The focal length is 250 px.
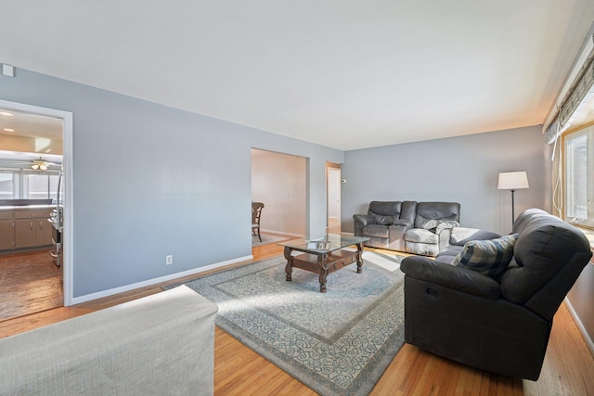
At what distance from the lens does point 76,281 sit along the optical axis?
2619 millimetres

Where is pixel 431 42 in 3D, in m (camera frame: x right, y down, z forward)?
(1.03, -1.19, 1.90)

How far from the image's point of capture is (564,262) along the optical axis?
132 cm

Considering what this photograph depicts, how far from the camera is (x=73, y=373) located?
74 centimetres

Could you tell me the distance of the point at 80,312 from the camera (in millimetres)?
2436

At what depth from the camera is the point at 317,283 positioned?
10.5ft

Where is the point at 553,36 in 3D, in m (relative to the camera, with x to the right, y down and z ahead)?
(1.88, -1.18, 1.81)

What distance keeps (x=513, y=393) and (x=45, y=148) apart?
735cm

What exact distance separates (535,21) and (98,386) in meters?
3.00

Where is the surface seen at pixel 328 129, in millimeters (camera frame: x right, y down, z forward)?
(560, -1237, 4461)

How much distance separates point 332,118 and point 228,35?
225 cm

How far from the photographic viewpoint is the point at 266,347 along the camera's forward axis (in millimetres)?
1890

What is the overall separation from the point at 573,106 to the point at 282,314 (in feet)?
10.8

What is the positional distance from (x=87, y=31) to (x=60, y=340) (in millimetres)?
2078

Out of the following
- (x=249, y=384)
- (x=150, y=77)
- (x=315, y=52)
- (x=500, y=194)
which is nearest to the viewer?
(x=249, y=384)

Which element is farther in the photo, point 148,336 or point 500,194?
point 500,194

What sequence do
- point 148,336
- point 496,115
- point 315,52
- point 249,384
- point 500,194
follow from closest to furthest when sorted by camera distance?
point 148,336, point 249,384, point 315,52, point 496,115, point 500,194

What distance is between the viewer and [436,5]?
1537 mm

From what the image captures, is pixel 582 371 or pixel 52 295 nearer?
pixel 582 371

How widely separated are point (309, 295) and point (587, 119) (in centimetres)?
359

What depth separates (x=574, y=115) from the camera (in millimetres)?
2338

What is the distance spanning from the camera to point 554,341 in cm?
198

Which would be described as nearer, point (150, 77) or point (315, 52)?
point (315, 52)
